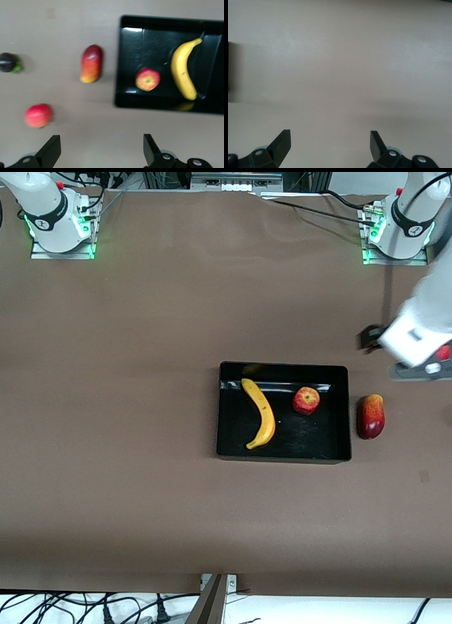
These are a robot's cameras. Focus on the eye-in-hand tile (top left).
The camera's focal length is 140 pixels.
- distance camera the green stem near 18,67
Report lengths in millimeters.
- It's about 457 mm away.
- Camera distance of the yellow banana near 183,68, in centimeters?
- Approximately 41.7 cm.
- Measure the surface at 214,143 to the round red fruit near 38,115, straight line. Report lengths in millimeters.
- They're about 639 mm apart.
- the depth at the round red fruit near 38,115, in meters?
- Maybe 0.458 m.
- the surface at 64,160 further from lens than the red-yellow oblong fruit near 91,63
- Yes.
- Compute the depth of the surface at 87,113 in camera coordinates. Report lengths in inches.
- Around 20.2 in.
